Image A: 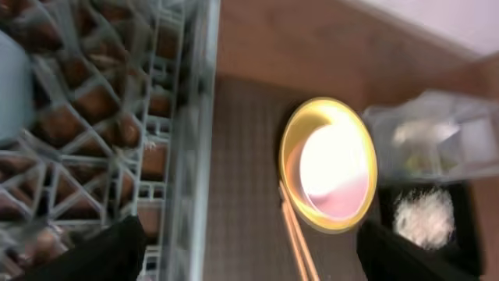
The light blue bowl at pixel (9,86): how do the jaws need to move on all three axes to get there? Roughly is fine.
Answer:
15 cm left, 3 cm up, 8 cm forward
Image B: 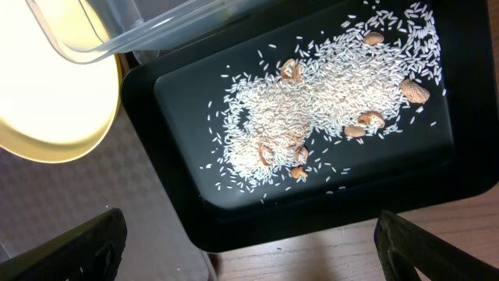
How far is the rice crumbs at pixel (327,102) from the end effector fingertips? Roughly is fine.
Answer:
17 cm
